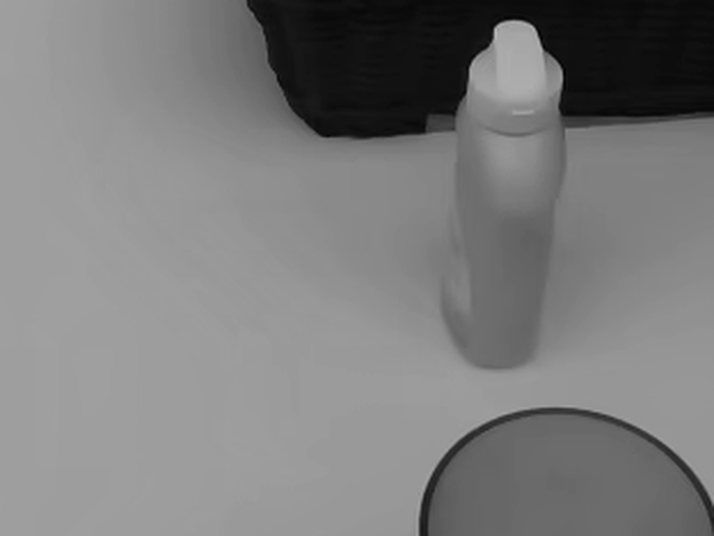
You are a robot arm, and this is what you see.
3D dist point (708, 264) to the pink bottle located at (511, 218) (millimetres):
118
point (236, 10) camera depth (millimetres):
600
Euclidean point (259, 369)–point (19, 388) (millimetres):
80
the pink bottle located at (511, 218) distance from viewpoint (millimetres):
421
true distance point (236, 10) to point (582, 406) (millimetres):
244
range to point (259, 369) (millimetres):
469
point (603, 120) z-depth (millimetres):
555
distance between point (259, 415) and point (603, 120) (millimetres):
195
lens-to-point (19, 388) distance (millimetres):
462
